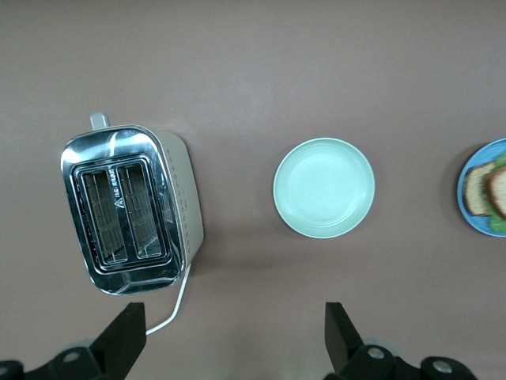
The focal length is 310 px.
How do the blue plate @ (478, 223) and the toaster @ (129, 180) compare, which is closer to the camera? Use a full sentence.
In the depth comparison of the blue plate @ (478, 223) and the toaster @ (129, 180), the closer one is the toaster.

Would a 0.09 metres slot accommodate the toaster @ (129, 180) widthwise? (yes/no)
No.

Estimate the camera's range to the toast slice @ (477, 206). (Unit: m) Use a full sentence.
In camera coordinates, the toast slice @ (477, 206) has a depth of 0.607 metres.

